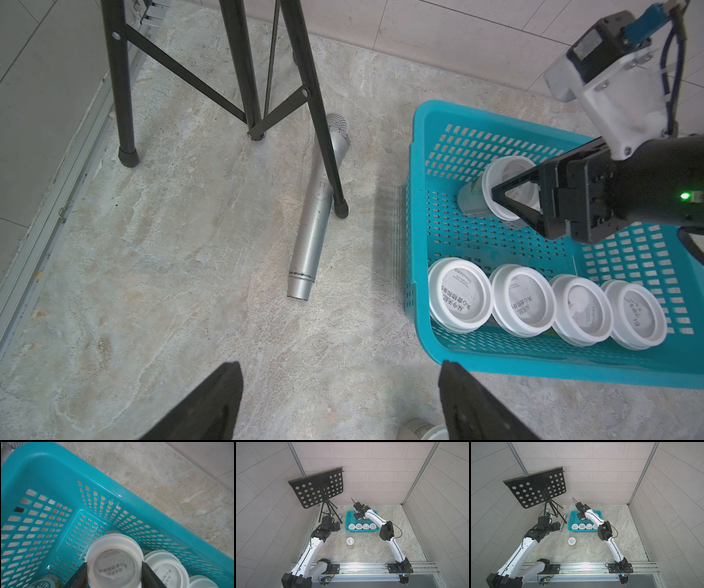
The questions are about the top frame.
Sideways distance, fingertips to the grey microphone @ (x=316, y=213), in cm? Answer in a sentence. In the left-right direction, the grey microphone @ (x=316, y=213) is displaced from the claw by 3.2 cm to the left.
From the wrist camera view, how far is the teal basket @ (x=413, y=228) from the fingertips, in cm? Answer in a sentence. From the fingertips, the distance to the teal basket @ (x=413, y=228) comes to 15.9 cm.
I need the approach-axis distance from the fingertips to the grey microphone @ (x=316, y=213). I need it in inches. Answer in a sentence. Ignoring sideways offset, the grey microphone @ (x=316, y=213) is ahead of the fingertips along the approach axis by 8.2 in.
